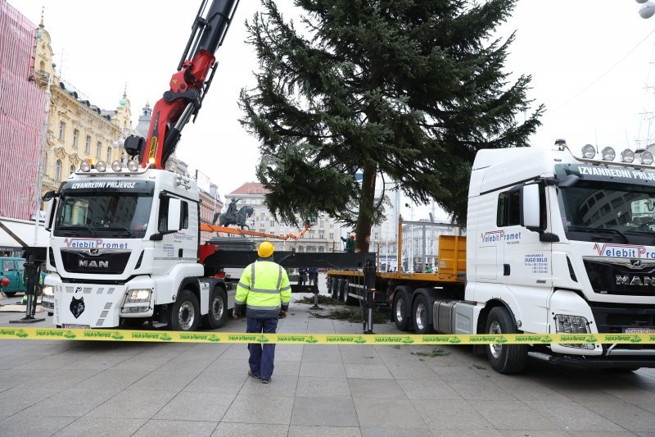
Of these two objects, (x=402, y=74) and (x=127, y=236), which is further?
(x=402, y=74)

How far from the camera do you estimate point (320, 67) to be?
1252 centimetres

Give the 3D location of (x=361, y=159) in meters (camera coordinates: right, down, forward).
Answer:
(0.92, -1.59, 13.02)

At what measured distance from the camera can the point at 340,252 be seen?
10805 millimetres

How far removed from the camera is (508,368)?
22.2 feet

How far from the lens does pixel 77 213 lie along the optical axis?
27.6 feet

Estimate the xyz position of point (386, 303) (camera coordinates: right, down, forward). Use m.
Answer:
(1.61, 2.34, 13.20)

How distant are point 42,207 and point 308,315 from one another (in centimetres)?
3166

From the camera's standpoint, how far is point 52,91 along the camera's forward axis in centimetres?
4053

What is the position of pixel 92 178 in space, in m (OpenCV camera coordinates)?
(-4.29, -0.73, 8.77)

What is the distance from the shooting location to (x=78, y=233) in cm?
821

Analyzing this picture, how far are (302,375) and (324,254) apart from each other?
4537 millimetres

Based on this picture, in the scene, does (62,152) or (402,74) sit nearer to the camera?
(402,74)

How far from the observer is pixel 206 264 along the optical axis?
1112 cm

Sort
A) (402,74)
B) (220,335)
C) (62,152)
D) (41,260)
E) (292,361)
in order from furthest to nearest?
(62,152) > (402,74) > (41,260) > (292,361) > (220,335)

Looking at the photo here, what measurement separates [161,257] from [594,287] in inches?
267

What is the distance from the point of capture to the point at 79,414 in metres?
4.79

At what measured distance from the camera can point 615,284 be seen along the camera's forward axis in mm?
5895

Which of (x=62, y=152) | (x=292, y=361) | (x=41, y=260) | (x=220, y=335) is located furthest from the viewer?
(x=62, y=152)

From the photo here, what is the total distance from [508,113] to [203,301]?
954 centimetres

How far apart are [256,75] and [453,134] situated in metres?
5.95

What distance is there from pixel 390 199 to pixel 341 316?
5753mm

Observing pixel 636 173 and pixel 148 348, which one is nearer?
pixel 636 173
